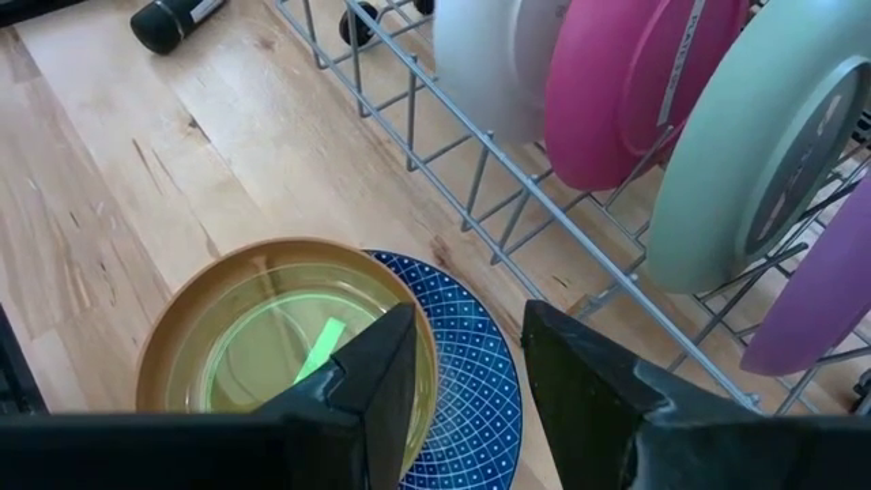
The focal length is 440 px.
teleop check: sideways distance from claw to the tan plate at column 276, row 305? Tell me briefly.
Answer: About 0.119 meters left, I think.
The blue-patterned plate at column 467, row 460 - up or down from the gripper's centerline in the wrist image? Use a full sentence.
Answer: Head down to aim at the blue-patterned plate at column 467, row 460.
What forward advance puts the fingertips level with the tan plate at column 276, row 305? Tell me briefly.
Answer: Looks like 0.170 meters.
Does the TCP fall short of the blue-patterned plate at column 467, row 460 after 0.29 meters along its heading?
Answer: no
